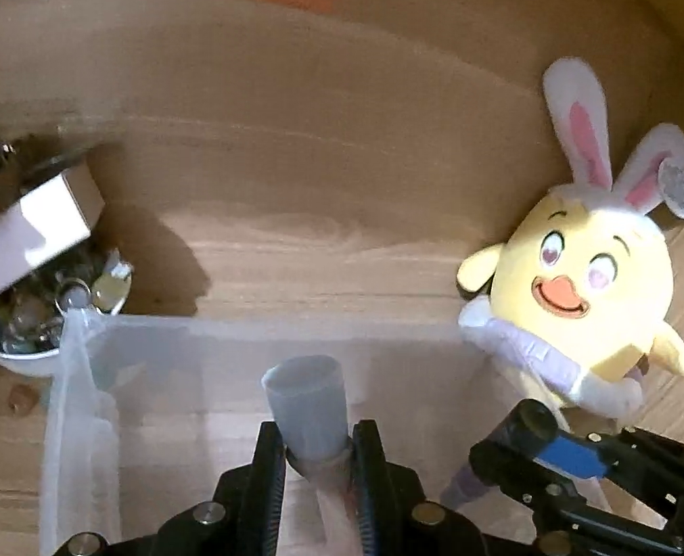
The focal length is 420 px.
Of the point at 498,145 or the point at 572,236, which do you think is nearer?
the point at 572,236

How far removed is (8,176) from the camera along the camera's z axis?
0.457 ft

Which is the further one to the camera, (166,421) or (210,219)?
(210,219)

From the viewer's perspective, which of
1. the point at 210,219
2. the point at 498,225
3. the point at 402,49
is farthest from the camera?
the point at 498,225

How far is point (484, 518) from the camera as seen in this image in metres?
0.223

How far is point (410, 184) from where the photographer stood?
0.307 m

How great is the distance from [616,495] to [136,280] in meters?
0.431

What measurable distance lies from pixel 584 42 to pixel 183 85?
29.8 centimetres

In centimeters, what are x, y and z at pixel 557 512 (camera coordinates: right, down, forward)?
(8.4, 8.6, 12.4)

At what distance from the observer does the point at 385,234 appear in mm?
330

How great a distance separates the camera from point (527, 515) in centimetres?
23.2

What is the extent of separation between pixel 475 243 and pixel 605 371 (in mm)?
166

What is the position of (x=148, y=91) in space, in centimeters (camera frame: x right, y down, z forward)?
(-10.7, -11.0, 20.2)

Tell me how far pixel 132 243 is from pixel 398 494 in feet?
0.804

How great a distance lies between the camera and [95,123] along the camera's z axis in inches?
7.88

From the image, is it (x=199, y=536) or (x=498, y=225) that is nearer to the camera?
(x=199, y=536)

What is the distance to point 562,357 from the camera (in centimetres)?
25.5

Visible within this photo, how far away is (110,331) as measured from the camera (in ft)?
0.534

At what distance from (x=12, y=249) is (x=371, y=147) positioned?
226 mm

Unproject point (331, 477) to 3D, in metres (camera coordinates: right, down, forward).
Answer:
(-0.003, 0.058, 0.112)

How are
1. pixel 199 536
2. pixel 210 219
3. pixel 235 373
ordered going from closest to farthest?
pixel 199 536
pixel 235 373
pixel 210 219

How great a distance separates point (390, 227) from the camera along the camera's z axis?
0.328 metres

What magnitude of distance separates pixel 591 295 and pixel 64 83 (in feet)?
1.185
